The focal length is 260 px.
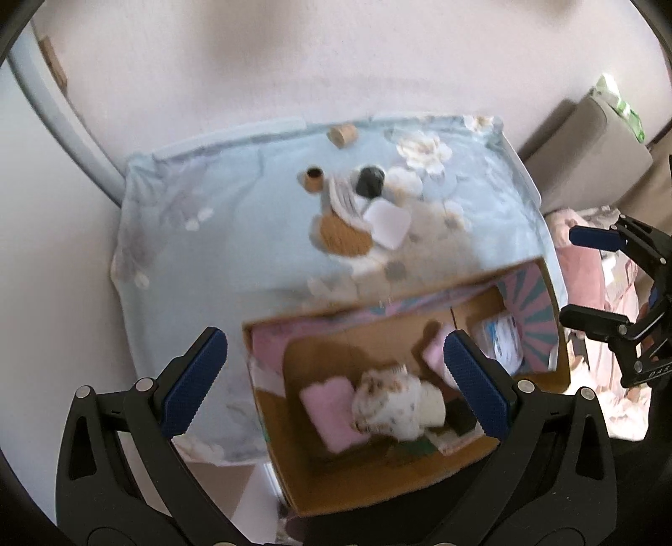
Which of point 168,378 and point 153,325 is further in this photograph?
point 153,325

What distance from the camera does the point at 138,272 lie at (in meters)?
0.296

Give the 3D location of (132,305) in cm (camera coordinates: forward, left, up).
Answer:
(27.7, 28.2, -4.8)

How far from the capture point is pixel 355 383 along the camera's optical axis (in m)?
0.276

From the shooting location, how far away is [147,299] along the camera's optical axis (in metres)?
0.292

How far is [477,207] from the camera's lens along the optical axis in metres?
0.348

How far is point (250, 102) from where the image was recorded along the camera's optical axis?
0.305m

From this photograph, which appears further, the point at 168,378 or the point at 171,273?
the point at 171,273

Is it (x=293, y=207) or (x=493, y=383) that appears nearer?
(x=493, y=383)

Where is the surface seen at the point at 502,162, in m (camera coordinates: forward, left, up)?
(0.387, -0.322, 0.209)

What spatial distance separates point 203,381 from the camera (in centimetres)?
8.4

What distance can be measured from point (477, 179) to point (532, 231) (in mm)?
131

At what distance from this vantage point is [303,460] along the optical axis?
0.740ft

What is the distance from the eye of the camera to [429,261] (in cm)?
31.9

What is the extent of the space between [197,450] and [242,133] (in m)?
0.452

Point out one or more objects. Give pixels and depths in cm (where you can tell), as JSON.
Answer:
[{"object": "black cap", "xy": [370, 180], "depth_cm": 32.2}, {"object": "pink towel", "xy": [331, 413]}, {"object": "tabletop", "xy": [235, 251], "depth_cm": 32.2}, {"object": "white square case", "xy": [388, 222], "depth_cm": 32.8}, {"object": "cardboard box", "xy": [378, 492]}]

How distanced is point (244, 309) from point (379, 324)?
0.540 feet

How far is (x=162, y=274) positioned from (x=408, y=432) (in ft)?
1.182
